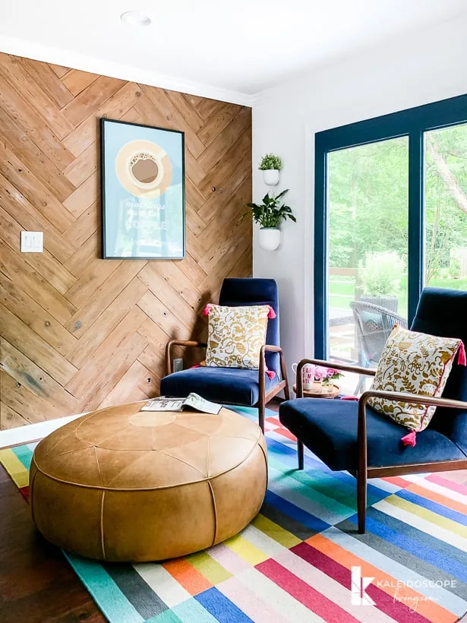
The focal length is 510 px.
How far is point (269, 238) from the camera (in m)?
4.035
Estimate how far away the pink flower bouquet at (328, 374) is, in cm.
333.0
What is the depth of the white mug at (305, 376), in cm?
328.5
